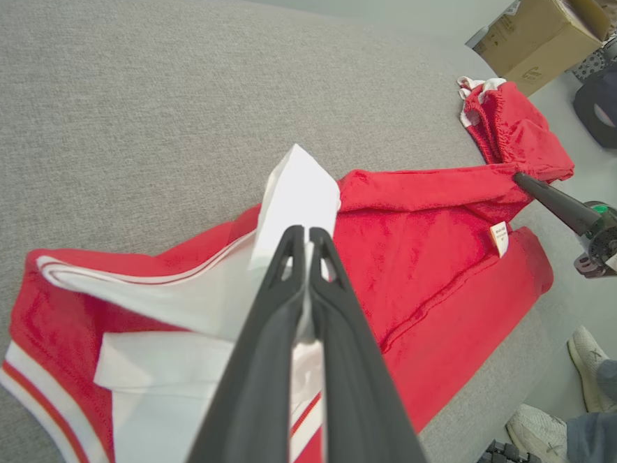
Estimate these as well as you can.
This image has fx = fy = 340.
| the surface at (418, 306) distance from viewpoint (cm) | 25.1 |
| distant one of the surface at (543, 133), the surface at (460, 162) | surface at (543, 133) |
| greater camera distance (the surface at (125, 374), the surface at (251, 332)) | surface at (125, 374) |
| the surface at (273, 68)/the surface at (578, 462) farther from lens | surface at (578, 462) |
